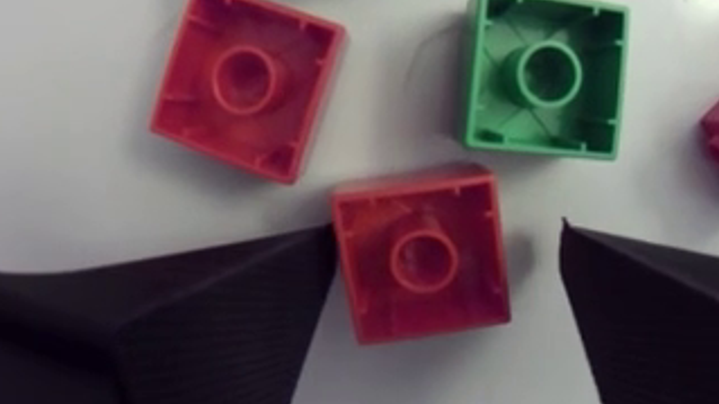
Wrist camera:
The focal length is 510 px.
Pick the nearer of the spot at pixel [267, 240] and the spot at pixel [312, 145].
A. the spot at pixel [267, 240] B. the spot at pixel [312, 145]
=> A
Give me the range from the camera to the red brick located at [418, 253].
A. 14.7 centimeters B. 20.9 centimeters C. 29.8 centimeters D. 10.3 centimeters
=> D
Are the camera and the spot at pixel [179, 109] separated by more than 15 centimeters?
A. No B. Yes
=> A
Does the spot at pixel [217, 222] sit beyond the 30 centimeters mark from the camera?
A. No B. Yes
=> A
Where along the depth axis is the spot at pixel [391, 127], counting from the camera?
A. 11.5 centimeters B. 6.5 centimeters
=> A
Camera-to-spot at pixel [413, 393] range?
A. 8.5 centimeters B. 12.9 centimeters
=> B
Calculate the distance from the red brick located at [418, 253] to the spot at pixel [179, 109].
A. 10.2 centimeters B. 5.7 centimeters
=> B
